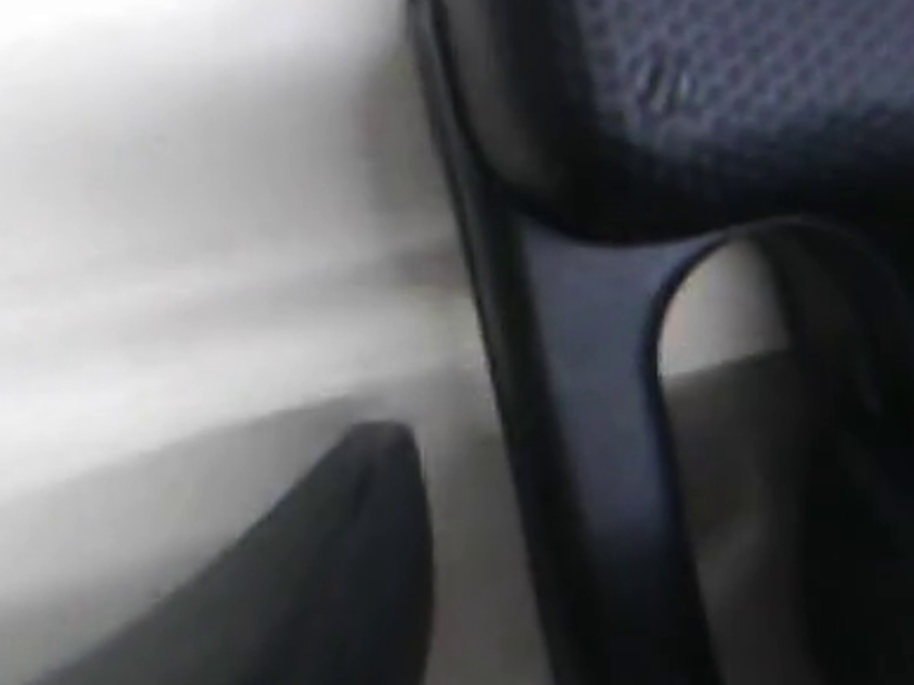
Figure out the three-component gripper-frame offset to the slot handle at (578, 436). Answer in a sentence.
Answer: The arm brings its fingertips to the slot handle at (578, 436) by translating the gripper 0.2 inches to the left, 0.7 inches up and 0.3 inches back.
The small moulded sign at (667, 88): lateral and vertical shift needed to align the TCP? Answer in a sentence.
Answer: Lining the jaws up with the small moulded sign at (667, 88) requires a translation of 0.1 inches to the right and 2.1 inches up.
